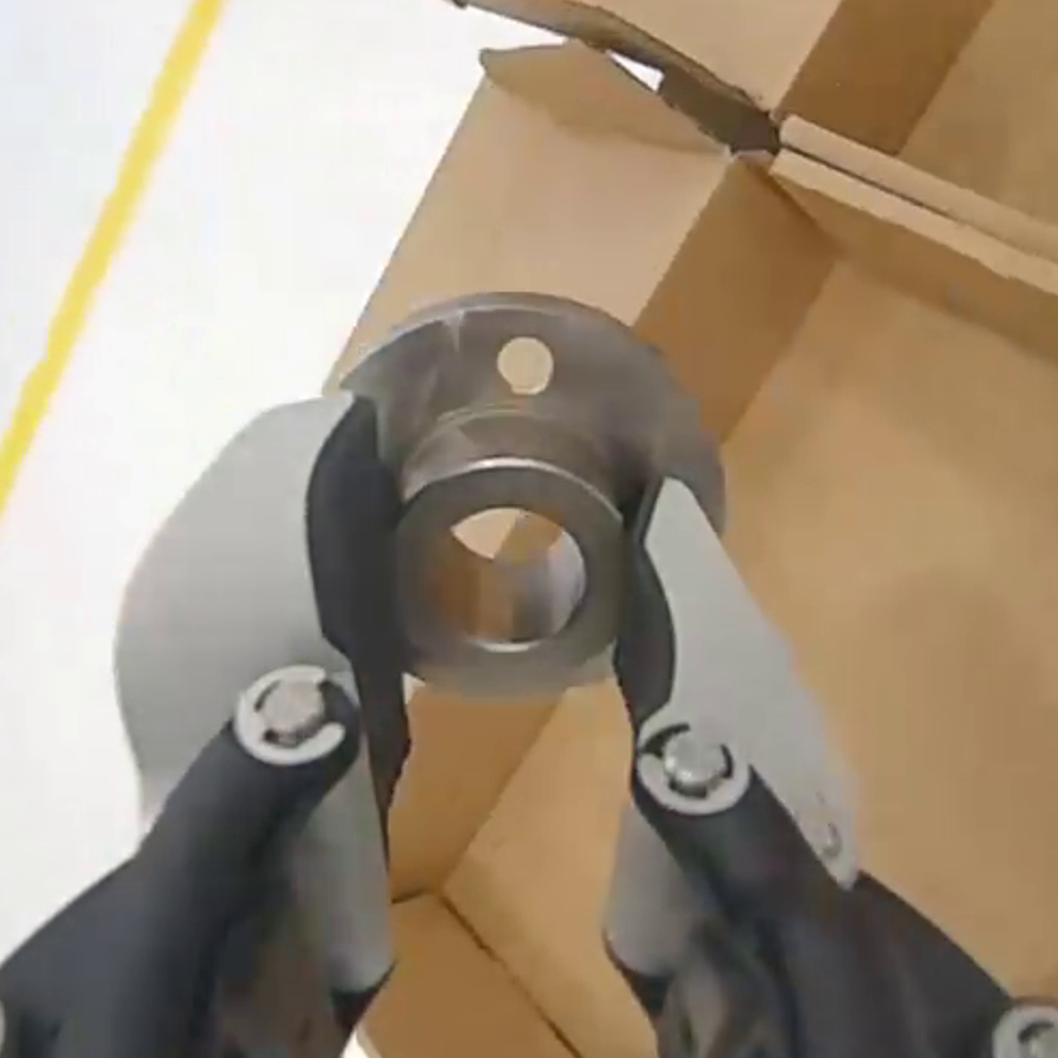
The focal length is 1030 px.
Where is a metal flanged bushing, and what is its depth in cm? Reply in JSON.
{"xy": [522, 423], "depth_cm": 12.3}
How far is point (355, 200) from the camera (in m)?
1.548
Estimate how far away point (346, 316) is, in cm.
152.9
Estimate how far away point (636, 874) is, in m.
0.092
